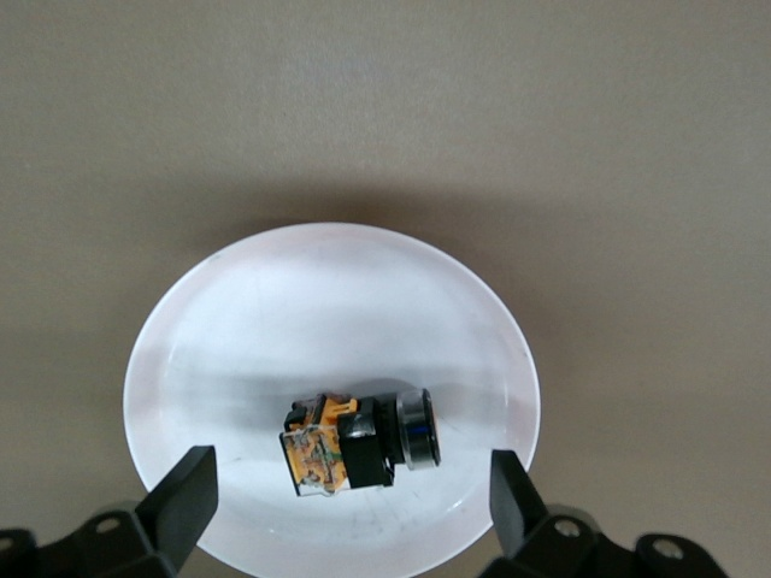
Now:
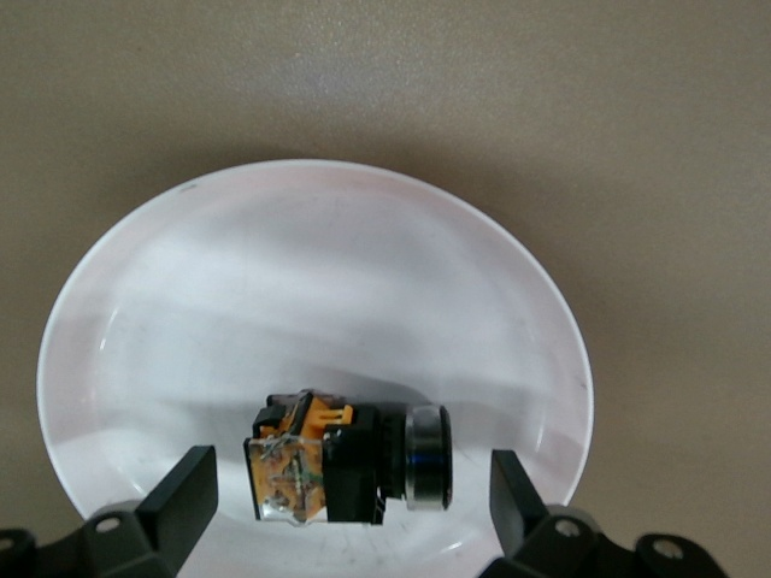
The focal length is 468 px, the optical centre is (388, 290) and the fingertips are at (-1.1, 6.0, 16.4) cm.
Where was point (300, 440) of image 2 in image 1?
[320, 427]
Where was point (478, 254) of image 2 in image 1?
[431, 272]
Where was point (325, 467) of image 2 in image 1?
[342, 446]
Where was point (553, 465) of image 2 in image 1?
[518, 427]
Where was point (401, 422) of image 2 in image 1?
[394, 404]
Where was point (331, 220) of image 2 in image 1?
[318, 264]
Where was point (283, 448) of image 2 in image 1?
[308, 436]
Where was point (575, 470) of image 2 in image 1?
[534, 428]
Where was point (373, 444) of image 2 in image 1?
[375, 424]
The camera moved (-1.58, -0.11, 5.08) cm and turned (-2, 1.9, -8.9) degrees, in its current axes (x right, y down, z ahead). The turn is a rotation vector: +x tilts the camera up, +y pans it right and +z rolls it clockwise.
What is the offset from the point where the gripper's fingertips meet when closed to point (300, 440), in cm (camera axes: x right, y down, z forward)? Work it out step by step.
Same point in image 1: (320, 427)
Lens distortion: small
Corrected for the turn = (320, 427) rotated by (2, -1.9, 8.9) degrees = (286, 397)
Disparity in y = 397 - 440 = -43 px
Pixels from centre = 397 - 290 = 107 px
Depth = (focal length × move down - pixels from centre × move ahead) / disparity = (468 × (-0.11) - 107 × 5.08) / (-43) = (-51.48 - 543.56) / (-43) = -595.04 / (-43) = 13.8 cm
Right of the camera = (x - centre x) × depth / focal length = (300 - 388) × 13.8 / 468 = -2.6 cm
Down from the camera = (y - centre y) × depth / focal length = (440 - 290) × 13.8 / 468 = 4.4 cm
Offset = (right, down, depth) - fingertips = (-2.6, 4.4, 13.8) - (-1.1, 6.0, 16.4) = (-1.5, -1.6, -2.6) cm
Between the fingers? no
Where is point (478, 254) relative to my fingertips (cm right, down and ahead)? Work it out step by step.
Same point in image 1: (431, 272)
Lens distortion: small
Corrected for the turn = (431, 272) rotated by (2, -1.9, 8.9) degrees = (419, 261)
Disparity in x = 419 - 478 = -59 px
Pixels from centre = 419 - 388 = 31 px
Depth = (focal length × move right - pixels from centre × move ahead) / disparity = (468 × (-1.58) - 31 × 5.08) / (-59) = (-739.44 - 157.48) / (-59) = -896.92 / (-59) = 15.2 cm
Right of the camera = (x - centre x) × depth / focal length = (478 - 388) × 15.2 / 468 = 2.9 cm
Down from the camera = (y - centre y) × depth / focal length = (254 - 290) × 15.2 / 468 = -1.2 cm
Offset = (right, down, depth) - fingertips = (2.9, -1.2, 15.2) - (-1.1, 6.0, 16.4) = (4.0, -7.2, -1.2) cm
Between the fingers? no
